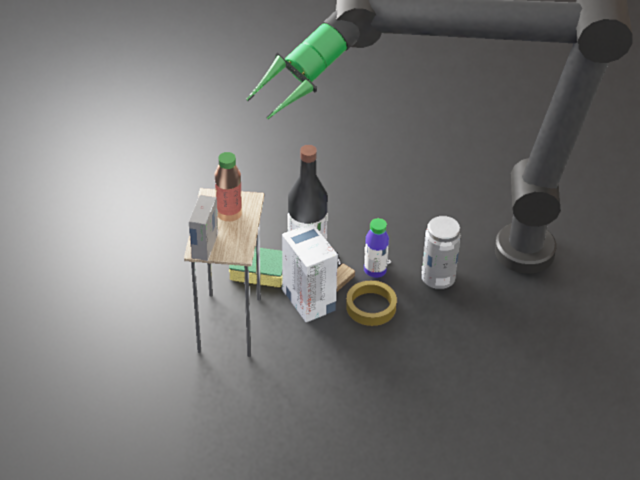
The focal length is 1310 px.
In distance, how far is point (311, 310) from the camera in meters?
2.488

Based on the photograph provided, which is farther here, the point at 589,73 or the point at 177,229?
the point at 177,229

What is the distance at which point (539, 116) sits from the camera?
2.960 metres

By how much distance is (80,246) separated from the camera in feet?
8.659

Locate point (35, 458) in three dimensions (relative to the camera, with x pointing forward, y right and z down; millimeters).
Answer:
(2268, -492, 378)

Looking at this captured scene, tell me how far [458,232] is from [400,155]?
41.8cm

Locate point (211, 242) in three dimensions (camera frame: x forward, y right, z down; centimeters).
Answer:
(225.1, -18.6, 0.4)

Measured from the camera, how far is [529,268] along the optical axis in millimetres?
2591

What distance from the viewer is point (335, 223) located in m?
2.700

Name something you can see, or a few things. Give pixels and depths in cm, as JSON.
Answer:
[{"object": "bottle", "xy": [376, 249], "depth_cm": 253.7}]

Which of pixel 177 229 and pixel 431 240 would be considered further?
pixel 177 229

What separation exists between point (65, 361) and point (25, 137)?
66.2 cm

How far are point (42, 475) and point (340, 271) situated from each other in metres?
0.702

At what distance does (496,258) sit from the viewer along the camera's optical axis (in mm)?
2636

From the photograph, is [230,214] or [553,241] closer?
[230,214]

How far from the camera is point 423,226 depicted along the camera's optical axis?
269.8 centimetres

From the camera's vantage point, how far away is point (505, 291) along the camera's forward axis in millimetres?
2571

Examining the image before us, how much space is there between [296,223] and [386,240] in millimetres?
182
